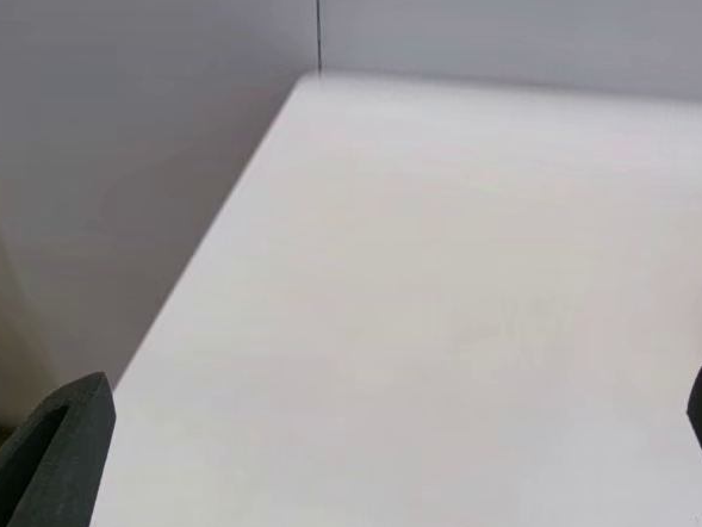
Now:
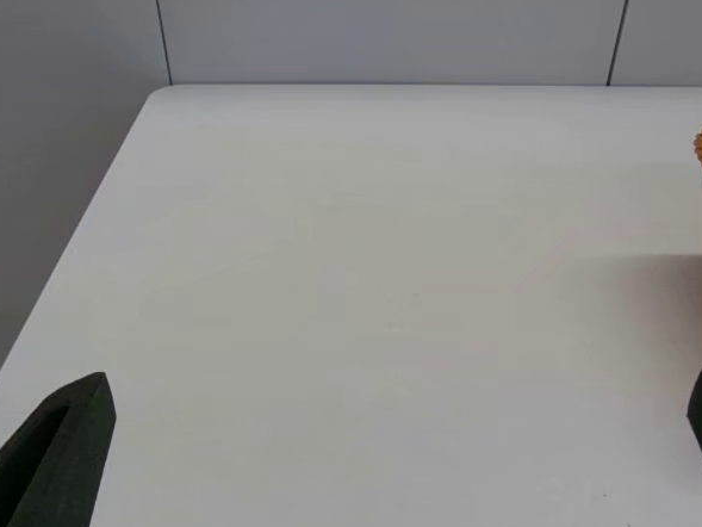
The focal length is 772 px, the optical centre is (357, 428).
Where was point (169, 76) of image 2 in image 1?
[319, 61]
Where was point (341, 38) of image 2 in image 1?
[490, 39]
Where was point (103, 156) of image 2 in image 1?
[246, 134]
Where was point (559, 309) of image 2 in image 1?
[680, 331]
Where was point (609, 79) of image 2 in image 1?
out of view
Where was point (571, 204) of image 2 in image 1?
out of view
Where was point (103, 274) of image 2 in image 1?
[244, 251]
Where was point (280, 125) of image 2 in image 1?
[421, 121]
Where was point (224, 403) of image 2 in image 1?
[347, 386]
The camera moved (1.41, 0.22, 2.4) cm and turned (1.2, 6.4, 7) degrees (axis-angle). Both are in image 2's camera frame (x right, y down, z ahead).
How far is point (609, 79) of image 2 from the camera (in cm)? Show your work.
Match in image 1: out of view, so can't triangulate
Depth by eye ≈ 68.5 cm
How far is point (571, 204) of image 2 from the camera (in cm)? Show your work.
Match in image 1: out of view, so can't triangulate
Depth by eye ≈ 54.5 cm
